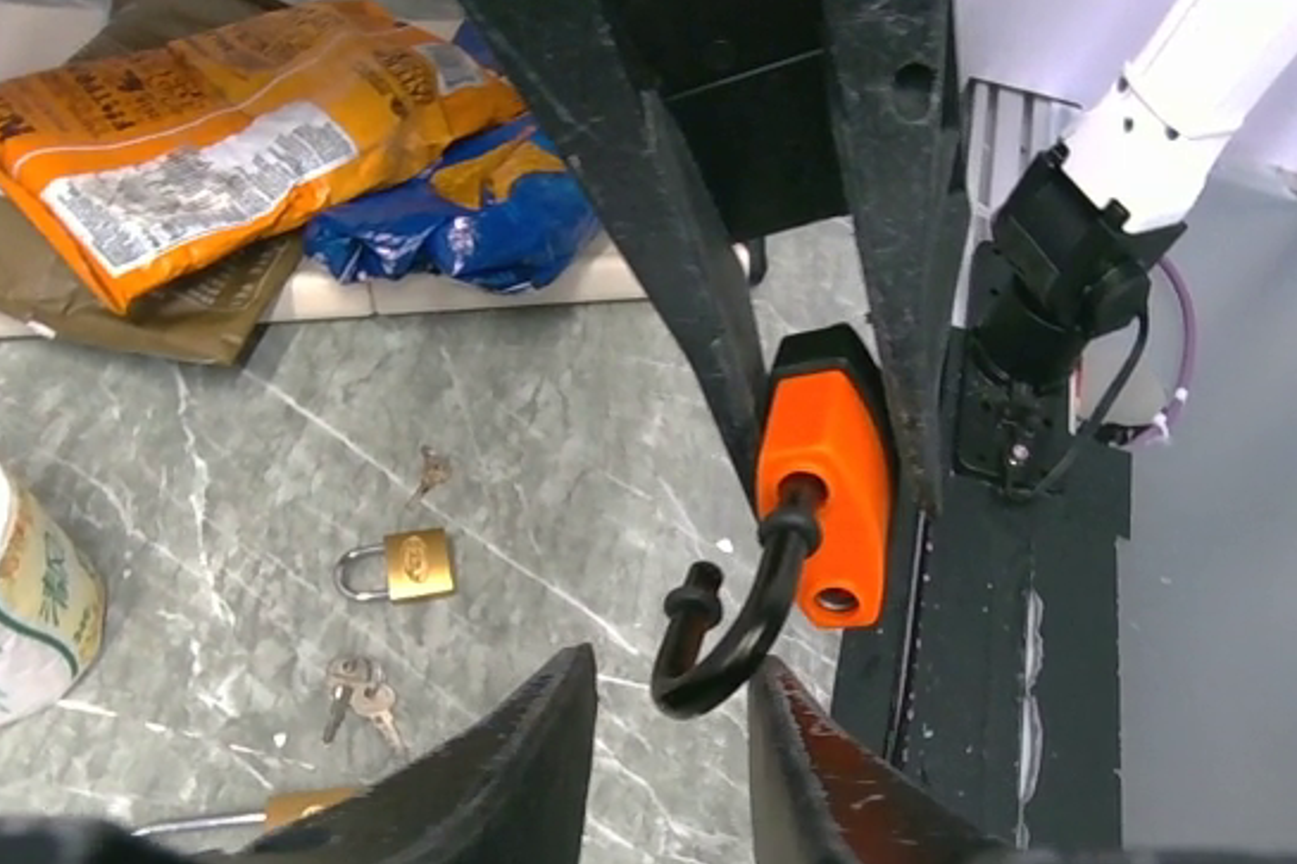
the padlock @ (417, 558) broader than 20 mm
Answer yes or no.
yes

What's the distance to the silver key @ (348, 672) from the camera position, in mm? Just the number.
451

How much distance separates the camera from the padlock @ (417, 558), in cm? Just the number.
47.5

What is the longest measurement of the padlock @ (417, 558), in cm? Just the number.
6.2

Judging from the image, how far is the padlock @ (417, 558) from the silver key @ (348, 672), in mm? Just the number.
66

